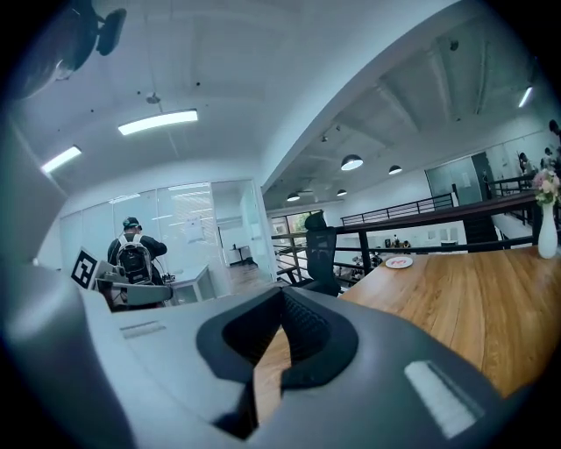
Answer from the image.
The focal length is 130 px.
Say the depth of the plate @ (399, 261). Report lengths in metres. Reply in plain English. Seen from the camera, the plate @ (399, 261) lies at a depth of 0.59 metres.
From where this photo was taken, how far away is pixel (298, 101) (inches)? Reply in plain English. Pixel (298, 101) has a depth from the camera of 51 inches.
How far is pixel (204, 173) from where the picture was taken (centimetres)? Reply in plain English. Pixel (204, 173) lies at roughly 244 centimetres from the camera.
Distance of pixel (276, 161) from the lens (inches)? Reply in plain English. The z-distance from the camera to pixel (276, 161) is 84 inches.
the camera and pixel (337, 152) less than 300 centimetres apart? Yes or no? No
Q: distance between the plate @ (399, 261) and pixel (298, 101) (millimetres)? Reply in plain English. Pixel (298, 101) lies at a distance from the plate @ (399, 261) of about 1936 millimetres.
